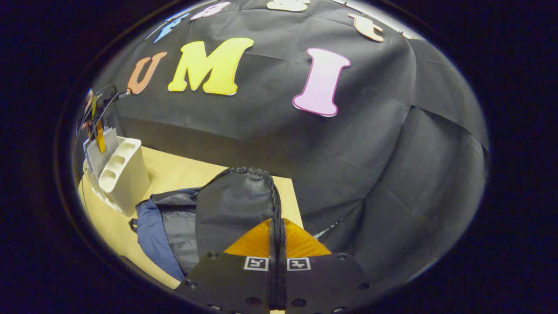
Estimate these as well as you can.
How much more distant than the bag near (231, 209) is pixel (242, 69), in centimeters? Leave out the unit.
23
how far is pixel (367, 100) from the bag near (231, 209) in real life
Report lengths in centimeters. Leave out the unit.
63
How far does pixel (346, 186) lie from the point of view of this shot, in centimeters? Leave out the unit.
67
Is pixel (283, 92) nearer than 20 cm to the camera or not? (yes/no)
No.
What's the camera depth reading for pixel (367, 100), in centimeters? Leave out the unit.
43
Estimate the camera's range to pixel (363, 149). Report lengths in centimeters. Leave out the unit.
55
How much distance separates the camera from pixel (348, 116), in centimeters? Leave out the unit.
48
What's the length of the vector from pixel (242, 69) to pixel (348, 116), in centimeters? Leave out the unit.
46
